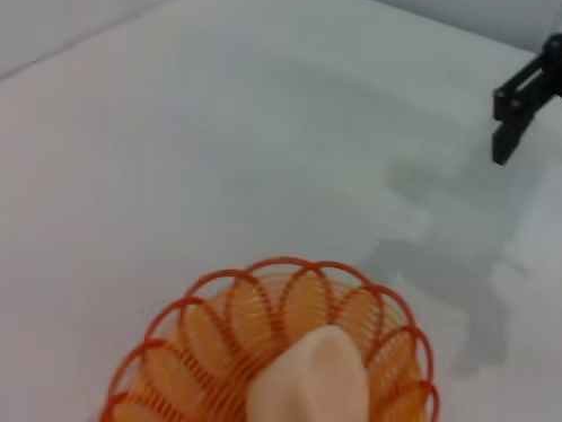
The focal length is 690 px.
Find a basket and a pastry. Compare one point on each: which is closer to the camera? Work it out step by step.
Basket: at (214, 339), depth ≈ 33.3 cm
Pastry: at (310, 376), depth ≈ 29.1 cm
Depths: 29.1 < 33.3
Answer: pastry
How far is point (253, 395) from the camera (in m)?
0.304
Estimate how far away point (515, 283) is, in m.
0.471
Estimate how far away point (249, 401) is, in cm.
30.7
